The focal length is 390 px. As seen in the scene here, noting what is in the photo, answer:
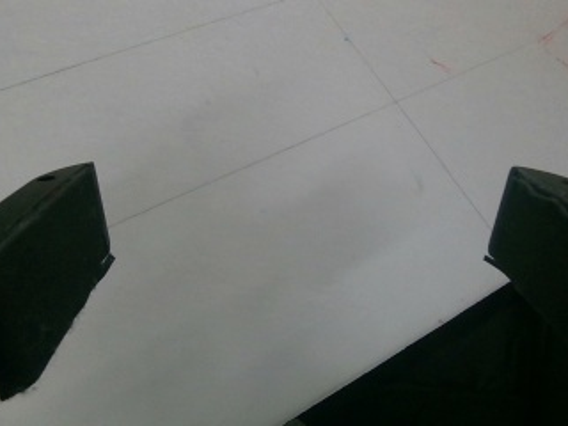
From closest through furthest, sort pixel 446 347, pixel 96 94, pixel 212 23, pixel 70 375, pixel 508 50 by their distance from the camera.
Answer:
pixel 70 375 < pixel 446 347 < pixel 96 94 < pixel 212 23 < pixel 508 50

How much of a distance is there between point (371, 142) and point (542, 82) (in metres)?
0.120

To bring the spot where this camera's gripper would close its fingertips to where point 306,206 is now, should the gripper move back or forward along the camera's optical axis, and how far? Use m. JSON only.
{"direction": "forward", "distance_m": 0.074}

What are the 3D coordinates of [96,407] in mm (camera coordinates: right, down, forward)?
(-69, 72, 140)

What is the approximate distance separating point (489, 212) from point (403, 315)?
0.071 m

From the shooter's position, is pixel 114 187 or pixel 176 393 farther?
pixel 114 187

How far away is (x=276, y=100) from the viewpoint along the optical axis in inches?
7.98

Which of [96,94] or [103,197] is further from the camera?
[96,94]

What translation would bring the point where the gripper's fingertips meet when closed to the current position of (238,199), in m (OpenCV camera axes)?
(-0.023, -0.002, 0.071)

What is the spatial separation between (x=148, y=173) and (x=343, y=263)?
99mm

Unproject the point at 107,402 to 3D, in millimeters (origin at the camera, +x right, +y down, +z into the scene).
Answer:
(-66, 70, 141)

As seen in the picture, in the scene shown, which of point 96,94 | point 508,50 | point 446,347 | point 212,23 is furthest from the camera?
point 508,50

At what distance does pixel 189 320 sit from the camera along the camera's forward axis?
0.510 ft

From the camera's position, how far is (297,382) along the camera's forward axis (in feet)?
0.499

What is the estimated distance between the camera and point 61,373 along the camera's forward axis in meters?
0.142

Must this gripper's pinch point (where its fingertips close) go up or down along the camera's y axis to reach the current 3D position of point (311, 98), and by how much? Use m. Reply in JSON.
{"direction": "up", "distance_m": 0.057}

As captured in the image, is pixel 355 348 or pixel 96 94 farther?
pixel 96 94

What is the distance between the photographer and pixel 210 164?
18.4 cm

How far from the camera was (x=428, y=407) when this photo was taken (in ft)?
0.521

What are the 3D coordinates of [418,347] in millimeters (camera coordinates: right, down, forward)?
(57, 57, 165)

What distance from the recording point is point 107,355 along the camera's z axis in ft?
0.481

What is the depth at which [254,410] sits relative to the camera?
14.6 cm

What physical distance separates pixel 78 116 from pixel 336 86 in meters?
0.133

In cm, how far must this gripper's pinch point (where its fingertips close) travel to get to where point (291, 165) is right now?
8.3

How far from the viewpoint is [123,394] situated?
0.466 feet

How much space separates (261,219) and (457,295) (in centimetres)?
9.4

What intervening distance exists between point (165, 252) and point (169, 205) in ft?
0.074
